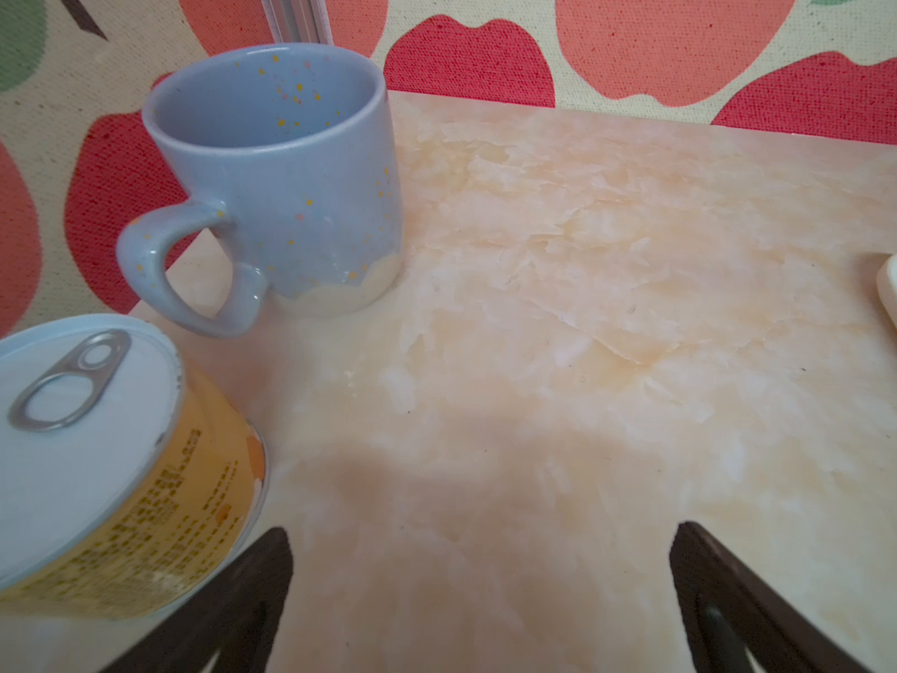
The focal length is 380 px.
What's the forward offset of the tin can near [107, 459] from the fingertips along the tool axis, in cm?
About 1.2 centimetres.
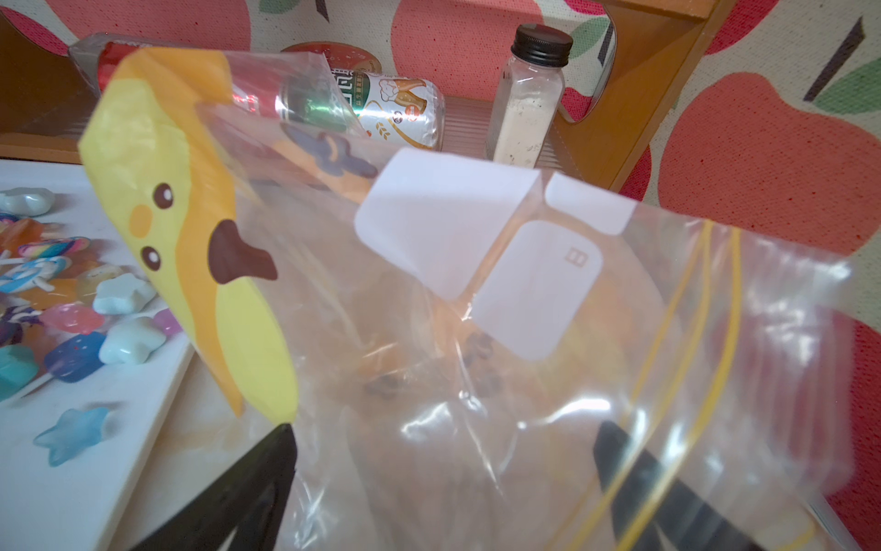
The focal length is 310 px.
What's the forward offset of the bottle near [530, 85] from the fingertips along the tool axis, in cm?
About 20.2 centimetres.
